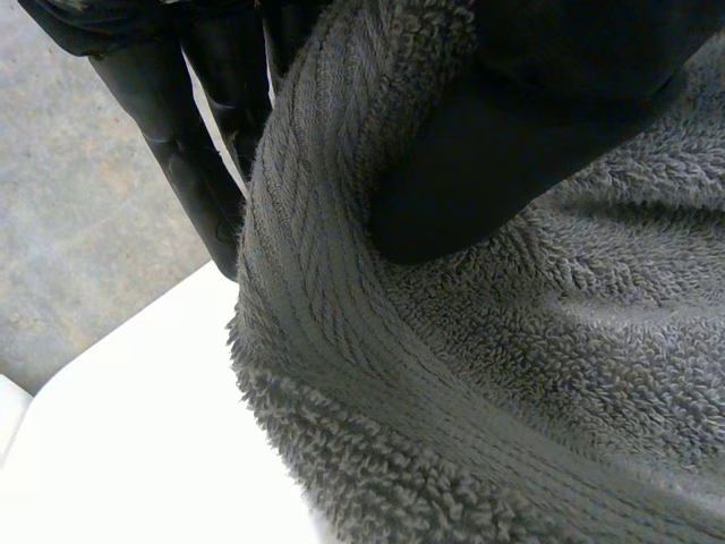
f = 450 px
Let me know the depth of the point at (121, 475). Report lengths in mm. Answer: 349
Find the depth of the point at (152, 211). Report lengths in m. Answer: 0.566
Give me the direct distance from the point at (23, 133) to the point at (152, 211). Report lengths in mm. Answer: 152
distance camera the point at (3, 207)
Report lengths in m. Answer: 0.501
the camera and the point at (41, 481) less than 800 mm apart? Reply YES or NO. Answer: YES
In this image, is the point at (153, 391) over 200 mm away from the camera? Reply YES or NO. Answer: YES
